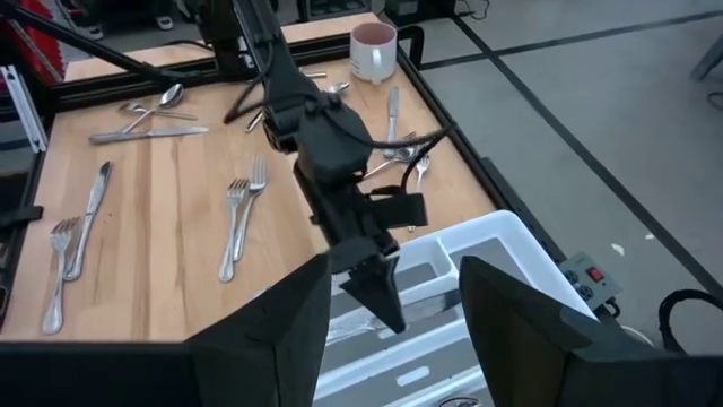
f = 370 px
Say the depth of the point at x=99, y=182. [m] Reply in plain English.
The range from the camera to the point at x=99, y=182 is 0.615 metres.
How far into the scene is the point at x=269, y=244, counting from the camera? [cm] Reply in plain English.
The range from the camera to the point at x=269, y=244 is 55.8 centimetres.
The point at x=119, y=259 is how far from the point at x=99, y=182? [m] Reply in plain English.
The point at x=119, y=259 lies at a distance from the point at x=99, y=182 of about 0.165 metres.
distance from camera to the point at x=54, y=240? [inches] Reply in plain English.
From the viewpoint of this photo, the point at x=54, y=240 is 21.6 inches away.
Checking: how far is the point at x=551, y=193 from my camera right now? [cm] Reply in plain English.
The point at x=551, y=193 has a depth from the camera of 172.9 centimetres.
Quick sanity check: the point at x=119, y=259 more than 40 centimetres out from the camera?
yes
